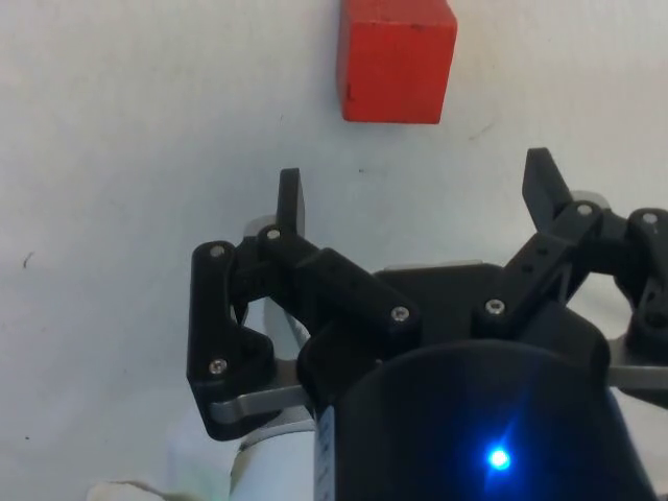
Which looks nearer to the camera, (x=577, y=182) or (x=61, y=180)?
(x=61, y=180)

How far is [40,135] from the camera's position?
0.360m

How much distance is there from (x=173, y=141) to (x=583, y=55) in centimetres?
23.4

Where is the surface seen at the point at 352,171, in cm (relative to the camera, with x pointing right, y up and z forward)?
(1.0, 5.5, 39.0)

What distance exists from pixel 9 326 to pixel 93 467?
7.63 inches

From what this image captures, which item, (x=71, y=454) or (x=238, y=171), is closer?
(x=238, y=171)

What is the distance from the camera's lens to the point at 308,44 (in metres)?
0.335

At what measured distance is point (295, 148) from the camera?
37.6cm

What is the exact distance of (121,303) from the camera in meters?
0.452

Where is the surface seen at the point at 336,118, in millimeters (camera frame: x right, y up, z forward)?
(0, 82, 365)

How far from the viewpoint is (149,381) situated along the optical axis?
1.681 feet

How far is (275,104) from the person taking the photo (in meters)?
0.356

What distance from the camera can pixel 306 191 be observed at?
397 mm

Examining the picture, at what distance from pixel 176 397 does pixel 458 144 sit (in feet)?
1.021

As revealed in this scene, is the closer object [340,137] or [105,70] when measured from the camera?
[105,70]

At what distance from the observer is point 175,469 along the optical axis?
587 mm

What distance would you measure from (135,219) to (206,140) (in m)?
0.076

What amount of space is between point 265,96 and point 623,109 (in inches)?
8.17

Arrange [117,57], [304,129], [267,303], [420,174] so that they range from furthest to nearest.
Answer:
[267,303], [420,174], [304,129], [117,57]

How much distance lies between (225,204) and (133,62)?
10.1 centimetres

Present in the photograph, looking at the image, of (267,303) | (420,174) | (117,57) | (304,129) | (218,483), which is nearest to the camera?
(117,57)

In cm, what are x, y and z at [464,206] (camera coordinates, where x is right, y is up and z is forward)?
(8.4, 3.6, 41.4)

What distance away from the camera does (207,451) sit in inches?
21.88
